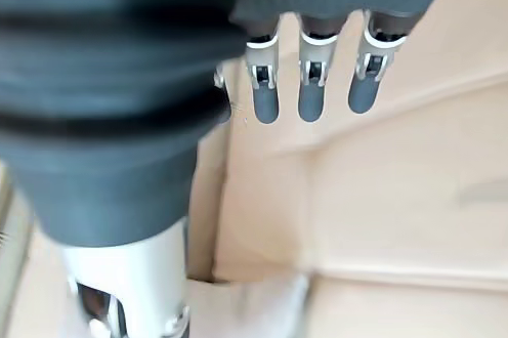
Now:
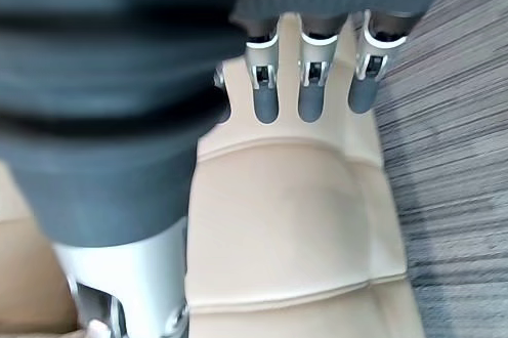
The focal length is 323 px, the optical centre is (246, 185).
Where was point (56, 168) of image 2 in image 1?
on the gripper
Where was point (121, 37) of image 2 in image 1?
on the gripper
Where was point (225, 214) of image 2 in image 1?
[482, 131]
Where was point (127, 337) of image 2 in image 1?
on the gripper
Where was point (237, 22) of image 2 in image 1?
on the gripper
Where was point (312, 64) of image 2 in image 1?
on the gripper
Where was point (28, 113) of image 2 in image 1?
on the gripper
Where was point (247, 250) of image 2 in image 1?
out of view
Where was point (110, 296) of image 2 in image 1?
on the gripper
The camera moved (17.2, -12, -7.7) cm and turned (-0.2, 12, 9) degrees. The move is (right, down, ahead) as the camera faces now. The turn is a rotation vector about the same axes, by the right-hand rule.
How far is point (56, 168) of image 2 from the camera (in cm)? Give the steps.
Match in image 1: it moves with the camera, so can't triangulate
Depth by eye ≈ 5.7 cm
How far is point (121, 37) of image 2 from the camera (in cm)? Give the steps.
Match in image 1: it moves with the camera, so can't triangulate
Depth by eye ≈ 4.6 cm
